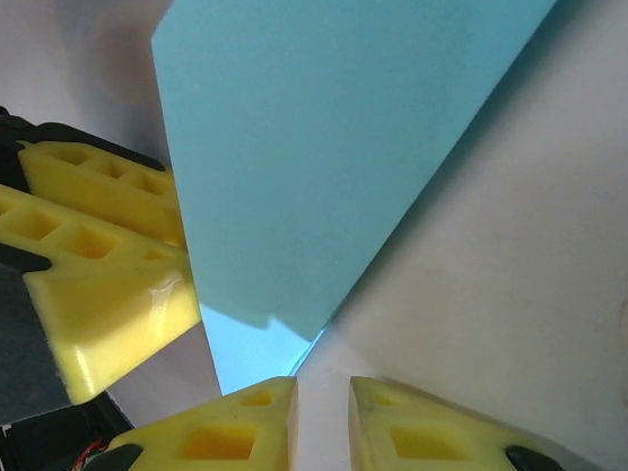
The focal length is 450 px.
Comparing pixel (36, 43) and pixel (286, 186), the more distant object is pixel (36, 43).
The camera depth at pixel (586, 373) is 6.2 cm.
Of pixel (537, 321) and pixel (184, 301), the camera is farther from pixel (184, 301).
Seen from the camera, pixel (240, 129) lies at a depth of 8.5 cm.
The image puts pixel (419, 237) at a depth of 7.8 cm.
